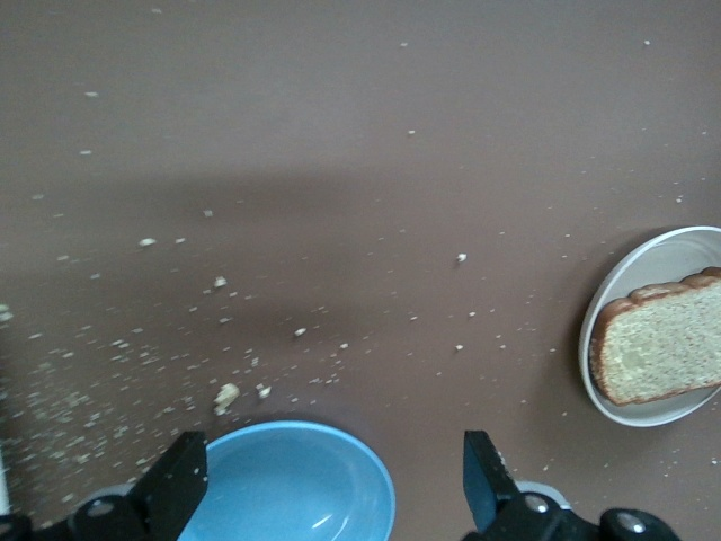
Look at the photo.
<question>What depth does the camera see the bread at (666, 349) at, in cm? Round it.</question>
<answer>About 40 centimeters from the camera.</answer>
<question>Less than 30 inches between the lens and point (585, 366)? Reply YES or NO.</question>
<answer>YES</answer>
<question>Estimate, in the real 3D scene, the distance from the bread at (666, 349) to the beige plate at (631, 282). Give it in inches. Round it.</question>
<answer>roughly 3 inches</answer>
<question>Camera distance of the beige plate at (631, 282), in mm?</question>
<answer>That's 391 millimeters.</answer>
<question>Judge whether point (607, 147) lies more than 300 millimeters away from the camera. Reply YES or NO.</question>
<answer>YES</answer>
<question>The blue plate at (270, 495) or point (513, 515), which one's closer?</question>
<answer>Point (513, 515) is closer.</answer>
